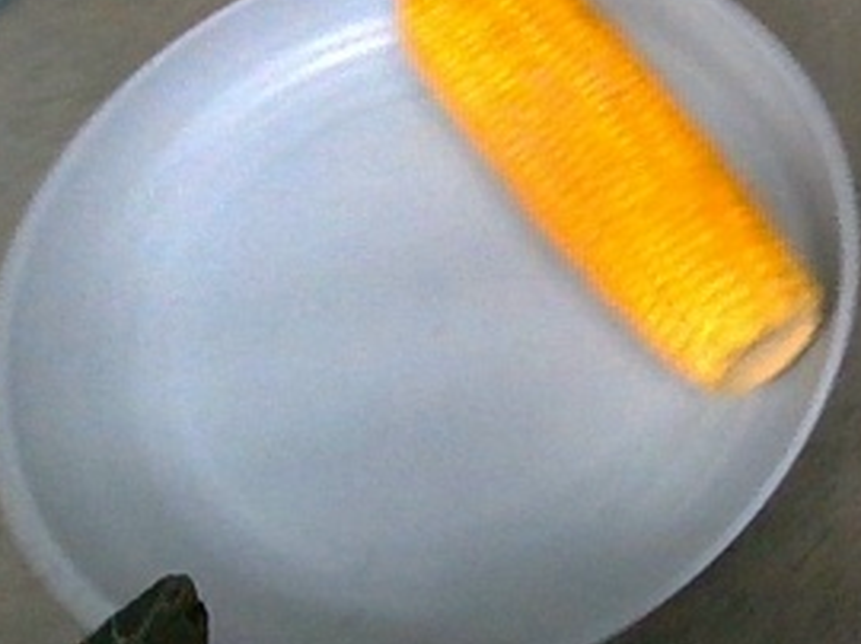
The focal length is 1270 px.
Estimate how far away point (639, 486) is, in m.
0.308
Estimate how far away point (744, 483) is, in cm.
28.4
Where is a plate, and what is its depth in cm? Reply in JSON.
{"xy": [298, 371], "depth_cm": 33.9}
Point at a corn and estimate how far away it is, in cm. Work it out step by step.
Pixel: (534, 74)
Edges: (530, 219), (671, 100)
Size in the image = sqrt((671 - 530)**2 + (219 - 100)**2) = 185 px
Real size ~ 4.7 cm
Distance = focal length * real size / size in the image = 1270 * 4.7 / 185 = 32.3 cm
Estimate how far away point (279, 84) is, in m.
0.382
